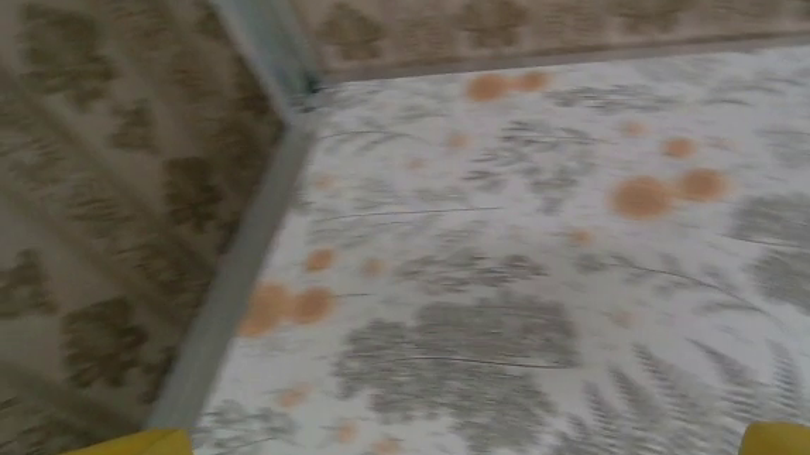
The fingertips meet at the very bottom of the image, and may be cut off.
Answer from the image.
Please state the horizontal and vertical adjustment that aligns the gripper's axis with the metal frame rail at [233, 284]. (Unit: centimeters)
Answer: left by 17.7 / down by 13.9
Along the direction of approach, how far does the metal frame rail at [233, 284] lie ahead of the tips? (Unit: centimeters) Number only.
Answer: 30.3
